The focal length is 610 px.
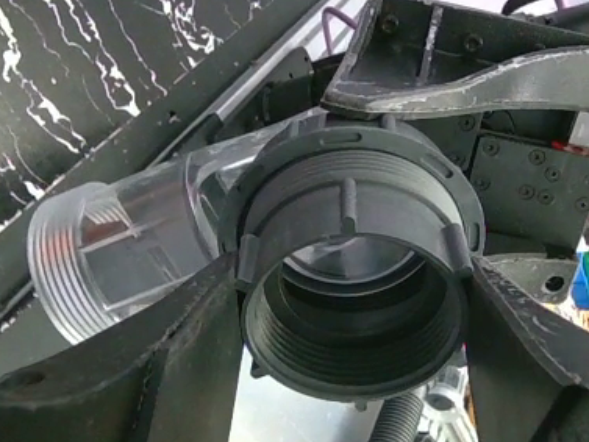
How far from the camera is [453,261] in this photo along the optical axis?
12.8cm

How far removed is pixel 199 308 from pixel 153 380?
0.078ft

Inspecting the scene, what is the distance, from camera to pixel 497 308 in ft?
0.34

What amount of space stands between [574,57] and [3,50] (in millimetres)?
349

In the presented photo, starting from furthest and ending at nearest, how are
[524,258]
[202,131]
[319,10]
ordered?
[319,10] → [202,131] → [524,258]

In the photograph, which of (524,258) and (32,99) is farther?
(32,99)

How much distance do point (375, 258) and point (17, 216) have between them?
302mm

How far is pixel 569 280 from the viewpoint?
23.2cm

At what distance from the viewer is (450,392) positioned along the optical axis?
761 millimetres

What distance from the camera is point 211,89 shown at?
55.3 cm

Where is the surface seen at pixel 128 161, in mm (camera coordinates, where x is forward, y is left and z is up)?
(470, 123, 45)

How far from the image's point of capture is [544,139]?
23.3 cm

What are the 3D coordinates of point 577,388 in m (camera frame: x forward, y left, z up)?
(0.068, -0.032, -0.019)

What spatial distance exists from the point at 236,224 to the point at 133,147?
339mm

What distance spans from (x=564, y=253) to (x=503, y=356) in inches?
6.16

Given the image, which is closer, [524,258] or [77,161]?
[524,258]

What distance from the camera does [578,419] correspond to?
0.07 meters

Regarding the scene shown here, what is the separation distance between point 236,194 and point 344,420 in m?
0.55

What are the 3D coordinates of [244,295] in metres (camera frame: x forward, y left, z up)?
(0.133, 0.010, -0.016)

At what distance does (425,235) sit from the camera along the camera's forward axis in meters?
0.13

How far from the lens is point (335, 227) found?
0.408 ft

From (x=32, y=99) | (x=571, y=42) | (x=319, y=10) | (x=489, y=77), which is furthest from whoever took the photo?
(x=319, y=10)

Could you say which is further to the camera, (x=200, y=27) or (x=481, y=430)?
(x=200, y=27)
